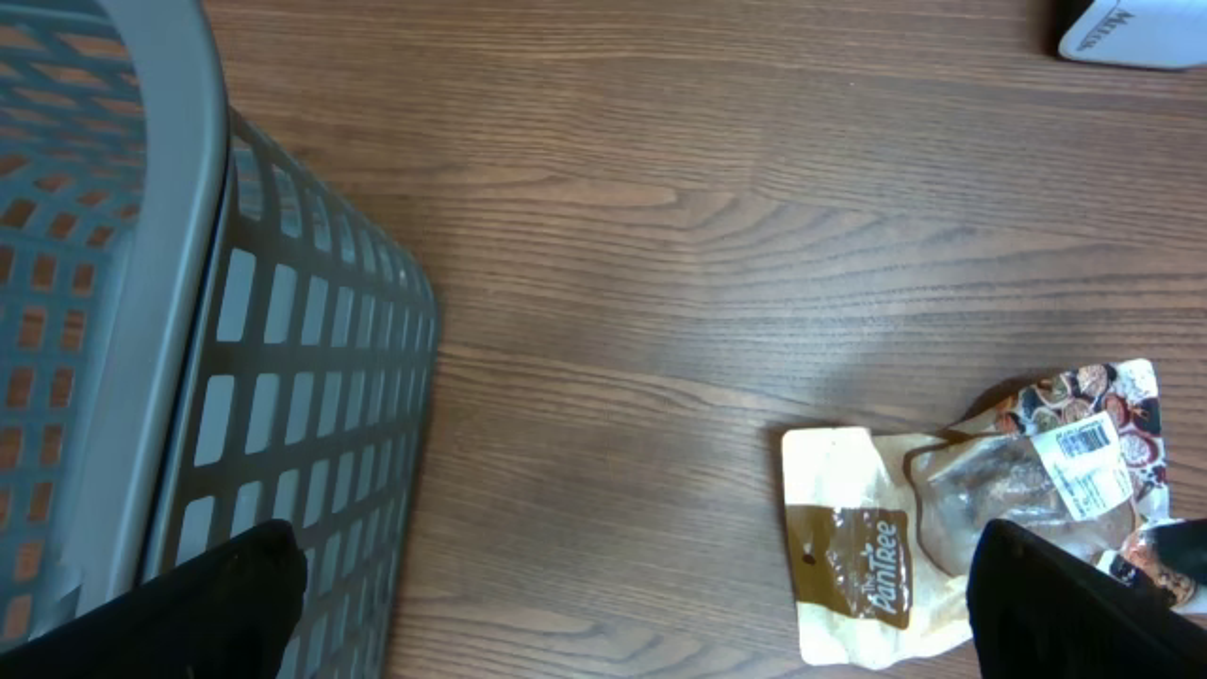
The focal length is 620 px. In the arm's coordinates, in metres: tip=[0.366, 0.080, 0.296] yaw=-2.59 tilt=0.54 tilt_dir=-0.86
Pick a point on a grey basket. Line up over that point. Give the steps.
Grey basket: pixel (219, 327)
Going straight down, the gripper lands at: (648, 429)
Offset right in the picture ≈ -0.111 m
Offset up in the picture ≈ 0.041 m
Picture right, in the arm's axes = (cos(yaw), sin(yaw)) = (cos(-2.59), sin(-2.59)) = (-0.852, -0.524)
Picture up, in the arm's axes = (-sin(yaw), cos(yaw)) = (0.524, -0.852)
Move = offset right × picture right + offset up × picture up = -0.111 × (-0.852, -0.524) + 0.041 × (0.524, -0.852) = (0.116, 0.023) m
Target = tip + move = (0.366, 0.080) + (0.116, 0.023) = (0.482, 0.103) m
Distance to move = √(0.116² + 0.023²) = 0.118 m
Lined up before the move (within 0.02 m)? 0.118 ≥ 0.02, so no
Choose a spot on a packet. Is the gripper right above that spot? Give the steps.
Packet: pixel (1049, 464)
Going straight down, the gripper lands at: (648, 429)
Offset right in the picture ≈ 0.222 m
Offset up in the picture ≈ -0.015 m
Picture right, in the arm's axes = (cos(yaw), sin(yaw)) = (cos(-2.59), sin(-2.59)) = (-0.852, -0.524)
Picture up, in the arm's axes = (-sin(yaw), cos(yaw)) = (0.524, -0.852)
Move = offset right × picture right + offset up × picture up = 0.222 × (-0.852, -0.524) + (-0.015) × (0.524, -0.852) = (-0.197, -0.104) m
Target = tip + move = (0.366, 0.080) + (-0.197, -0.104) = (0.169, -0.024) m
Distance to move = √((-0.197)² + (-0.104)²) = 0.223 m
Lined up (within 0.02 m)? 0.223 ≥ 0.02, so no
